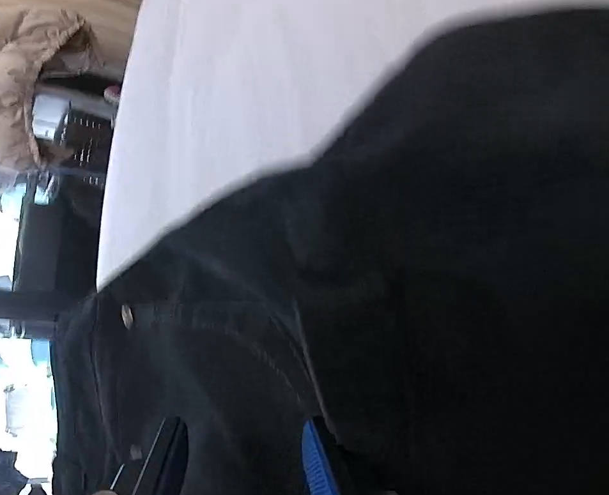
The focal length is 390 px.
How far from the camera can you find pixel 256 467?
5.20 inches

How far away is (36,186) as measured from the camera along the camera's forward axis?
116.3 centimetres

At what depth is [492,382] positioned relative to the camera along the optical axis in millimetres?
86

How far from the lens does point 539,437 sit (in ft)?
0.245

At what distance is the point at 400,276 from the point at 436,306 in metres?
0.014

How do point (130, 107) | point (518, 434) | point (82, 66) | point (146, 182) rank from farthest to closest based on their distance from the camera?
point (82, 66)
point (130, 107)
point (146, 182)
point (518, 434)

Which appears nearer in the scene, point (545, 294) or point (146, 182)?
point (545, 294)

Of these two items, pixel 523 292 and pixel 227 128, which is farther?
pixel 227 128

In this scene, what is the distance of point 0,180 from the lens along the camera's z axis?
112.5 centimetres

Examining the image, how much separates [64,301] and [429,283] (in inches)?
48.66

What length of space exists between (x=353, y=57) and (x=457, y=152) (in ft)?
0.249

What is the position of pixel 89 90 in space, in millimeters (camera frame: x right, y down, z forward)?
(-673, -560, 1085)

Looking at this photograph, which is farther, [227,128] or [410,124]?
[227,128]

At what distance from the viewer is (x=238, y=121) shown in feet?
0.672

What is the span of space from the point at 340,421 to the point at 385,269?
47 mm

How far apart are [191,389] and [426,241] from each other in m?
0.127

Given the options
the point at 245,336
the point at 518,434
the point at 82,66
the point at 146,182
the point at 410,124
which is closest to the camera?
the point at 518,434

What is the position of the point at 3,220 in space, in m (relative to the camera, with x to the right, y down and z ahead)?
(-1.827, -0.262, 1.898)

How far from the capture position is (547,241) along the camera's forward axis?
0.083 m

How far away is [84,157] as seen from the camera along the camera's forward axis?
1.257 m

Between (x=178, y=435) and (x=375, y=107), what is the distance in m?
0.127

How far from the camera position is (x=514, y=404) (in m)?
0.081

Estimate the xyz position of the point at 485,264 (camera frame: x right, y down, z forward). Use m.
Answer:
(0.047, 0.003, 0.094)
